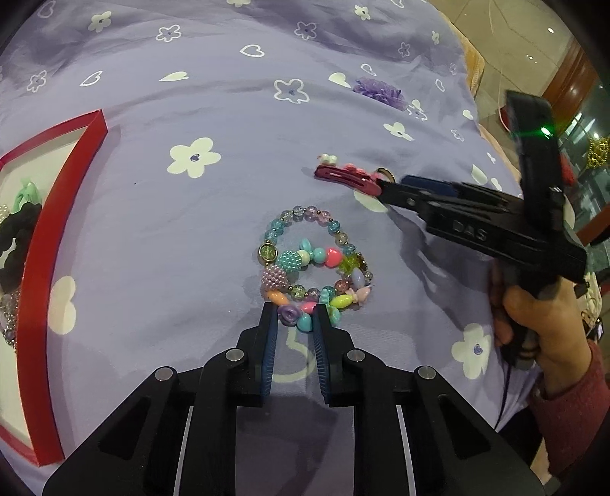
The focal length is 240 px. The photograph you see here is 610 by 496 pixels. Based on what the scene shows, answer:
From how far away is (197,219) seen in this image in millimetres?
137

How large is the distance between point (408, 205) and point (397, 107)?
206 millimetres

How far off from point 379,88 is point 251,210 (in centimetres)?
27.2

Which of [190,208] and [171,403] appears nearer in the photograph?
[171,403]

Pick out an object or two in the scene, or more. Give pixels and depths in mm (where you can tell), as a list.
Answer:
- floor [534,42]
- pink hair clip [347,177]: 179 mm
- red-rimmed tray [45,236]
- colourful beaded bracelet [313,263]

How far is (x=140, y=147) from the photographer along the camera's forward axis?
0.153 meters

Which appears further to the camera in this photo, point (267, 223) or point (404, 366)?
point (267, 223)

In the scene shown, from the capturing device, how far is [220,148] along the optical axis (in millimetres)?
167

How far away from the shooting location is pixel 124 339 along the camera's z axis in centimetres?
9.3

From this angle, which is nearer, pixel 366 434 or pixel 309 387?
pixel 366 434

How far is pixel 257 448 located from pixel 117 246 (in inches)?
5.42

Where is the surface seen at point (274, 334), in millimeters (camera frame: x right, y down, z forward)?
(-9, 37, 101)

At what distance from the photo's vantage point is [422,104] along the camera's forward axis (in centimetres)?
41.0

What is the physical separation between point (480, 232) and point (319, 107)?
21.1 centimetres

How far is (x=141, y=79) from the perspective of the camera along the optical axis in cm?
18.1

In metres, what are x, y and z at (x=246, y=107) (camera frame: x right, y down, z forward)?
(-0.047, -0.140, 0.196)

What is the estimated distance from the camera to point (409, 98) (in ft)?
1.306

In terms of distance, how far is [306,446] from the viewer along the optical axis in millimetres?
86
